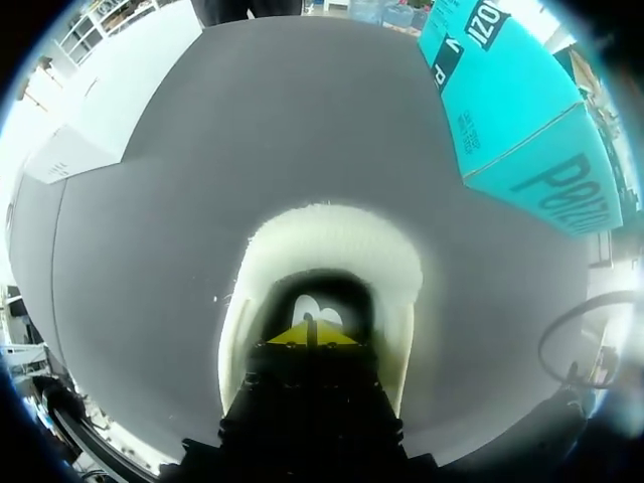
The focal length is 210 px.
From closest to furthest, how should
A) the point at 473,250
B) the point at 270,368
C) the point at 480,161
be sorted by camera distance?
the point at 270,368 → the point at 480,161 → the point at 473,250

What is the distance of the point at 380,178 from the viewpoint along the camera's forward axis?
0.164 metres

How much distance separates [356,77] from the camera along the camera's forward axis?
0.177m

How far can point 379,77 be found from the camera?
0.179 meters

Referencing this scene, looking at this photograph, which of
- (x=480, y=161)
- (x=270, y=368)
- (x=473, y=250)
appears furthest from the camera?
(x=473, y=250)

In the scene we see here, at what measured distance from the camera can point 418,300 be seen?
15.4cm

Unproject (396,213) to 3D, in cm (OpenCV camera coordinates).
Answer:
(6.5, -2.4, 16.1)

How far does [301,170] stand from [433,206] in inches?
4.59

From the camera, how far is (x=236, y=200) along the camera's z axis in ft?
0.519

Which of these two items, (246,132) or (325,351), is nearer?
(325,351)

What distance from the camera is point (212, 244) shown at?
0.505ft

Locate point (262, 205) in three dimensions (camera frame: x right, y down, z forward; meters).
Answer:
(-0.041, -0.029, 0.158)

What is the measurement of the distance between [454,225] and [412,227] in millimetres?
47

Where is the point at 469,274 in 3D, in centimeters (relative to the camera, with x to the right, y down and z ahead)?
(14.2, 2.8, 15.7)

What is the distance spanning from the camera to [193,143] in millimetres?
163

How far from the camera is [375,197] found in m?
0.162

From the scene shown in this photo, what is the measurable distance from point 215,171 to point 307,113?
0.098m

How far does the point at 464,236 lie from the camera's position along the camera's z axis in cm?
16.1

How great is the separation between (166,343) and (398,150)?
275mm

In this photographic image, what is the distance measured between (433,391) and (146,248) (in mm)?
304

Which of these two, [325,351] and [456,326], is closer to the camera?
[325,351]

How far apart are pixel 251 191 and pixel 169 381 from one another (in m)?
0.200

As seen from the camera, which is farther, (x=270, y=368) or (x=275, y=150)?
(x=275, y=150)
